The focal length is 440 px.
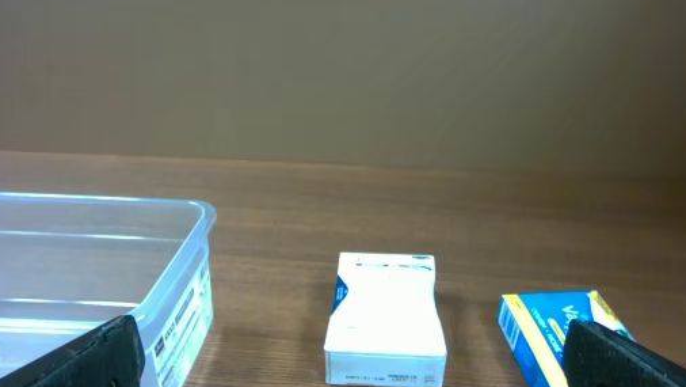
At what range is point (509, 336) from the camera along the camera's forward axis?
0.334 meters

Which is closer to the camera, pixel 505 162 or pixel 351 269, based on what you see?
pixel 351 269

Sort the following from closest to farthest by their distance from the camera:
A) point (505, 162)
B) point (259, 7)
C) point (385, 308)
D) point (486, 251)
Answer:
point (385, 308), point (486, 251), point (259, 7), point (505, 162)

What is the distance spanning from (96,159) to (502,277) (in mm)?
576

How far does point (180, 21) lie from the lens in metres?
0.565

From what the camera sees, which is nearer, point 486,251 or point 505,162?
point 486,251

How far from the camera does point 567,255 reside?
0.442 m

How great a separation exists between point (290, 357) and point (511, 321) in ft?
0.552

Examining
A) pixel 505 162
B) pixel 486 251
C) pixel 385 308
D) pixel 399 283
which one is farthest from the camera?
pixel 505 162

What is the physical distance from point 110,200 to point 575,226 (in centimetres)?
46.9

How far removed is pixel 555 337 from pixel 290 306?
20.7 cm

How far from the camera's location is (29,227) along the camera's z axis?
34.4 cm

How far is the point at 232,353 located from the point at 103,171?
402 mm

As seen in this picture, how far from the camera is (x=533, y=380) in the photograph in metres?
0.296

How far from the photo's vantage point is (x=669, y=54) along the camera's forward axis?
0.532 metres

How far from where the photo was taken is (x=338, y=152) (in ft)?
2.081

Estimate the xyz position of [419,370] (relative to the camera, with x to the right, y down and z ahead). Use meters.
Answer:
(0.051, 0.116, 0.290)

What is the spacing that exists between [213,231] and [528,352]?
329 millimetres

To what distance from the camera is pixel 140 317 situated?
0.226 meters

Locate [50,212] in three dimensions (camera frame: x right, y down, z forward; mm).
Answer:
(-217, 14, 337)

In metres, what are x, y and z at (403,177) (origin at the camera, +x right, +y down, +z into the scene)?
(0.084, -0.023, 0.606)

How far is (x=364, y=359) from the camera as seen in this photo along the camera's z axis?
0.289m

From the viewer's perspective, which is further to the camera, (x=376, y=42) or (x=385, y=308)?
(x=376, y=42)
